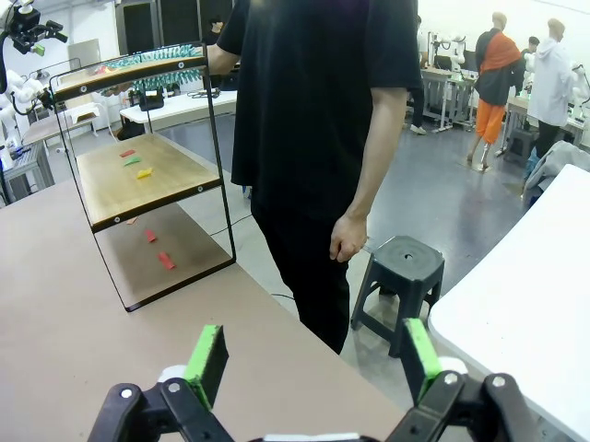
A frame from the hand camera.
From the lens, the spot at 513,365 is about 359 mm away.
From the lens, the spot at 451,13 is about 3856 mm away.
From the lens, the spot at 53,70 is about 3802 mm away.
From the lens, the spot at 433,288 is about 1359 mm away.
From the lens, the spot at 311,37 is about 538 mm away.
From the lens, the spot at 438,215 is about 2359 mm away.
